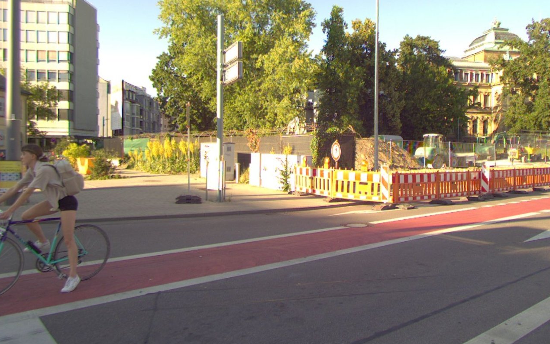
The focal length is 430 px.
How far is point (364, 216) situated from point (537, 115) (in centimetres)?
7415

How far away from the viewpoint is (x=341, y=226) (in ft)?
30.9

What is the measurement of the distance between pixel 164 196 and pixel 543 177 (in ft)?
58.5

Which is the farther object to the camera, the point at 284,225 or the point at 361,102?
the point at 361,102

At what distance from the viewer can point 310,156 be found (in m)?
16.1

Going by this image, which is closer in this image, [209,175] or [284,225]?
[284,225]

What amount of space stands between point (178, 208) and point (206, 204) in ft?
3.44

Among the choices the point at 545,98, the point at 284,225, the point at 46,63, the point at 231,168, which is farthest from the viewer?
the point at 46,63

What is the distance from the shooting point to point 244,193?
50.8ft

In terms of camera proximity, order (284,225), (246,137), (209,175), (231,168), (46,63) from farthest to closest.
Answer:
(46,63) → (246,137) → (231,168) → (209,175) → (284,225)

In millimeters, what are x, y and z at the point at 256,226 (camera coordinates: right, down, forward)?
(-401, 1143, 9492)

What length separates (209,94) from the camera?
46.2 metres

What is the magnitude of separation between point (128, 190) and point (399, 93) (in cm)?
4550

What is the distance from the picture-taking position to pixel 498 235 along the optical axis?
26.3ft

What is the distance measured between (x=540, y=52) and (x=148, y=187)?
72.6 metres

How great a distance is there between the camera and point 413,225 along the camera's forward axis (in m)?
9.40

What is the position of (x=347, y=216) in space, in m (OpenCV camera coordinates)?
(1.86, 1.09, 11.05)

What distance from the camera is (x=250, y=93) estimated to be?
44.7 meters

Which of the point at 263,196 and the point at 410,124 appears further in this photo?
the point at 410,124

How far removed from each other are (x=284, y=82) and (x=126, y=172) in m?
19.3

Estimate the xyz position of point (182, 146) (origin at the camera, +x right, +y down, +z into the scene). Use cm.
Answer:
(-566, -150, 2652)

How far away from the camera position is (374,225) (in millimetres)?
9483

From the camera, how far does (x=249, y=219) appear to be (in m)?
10.6
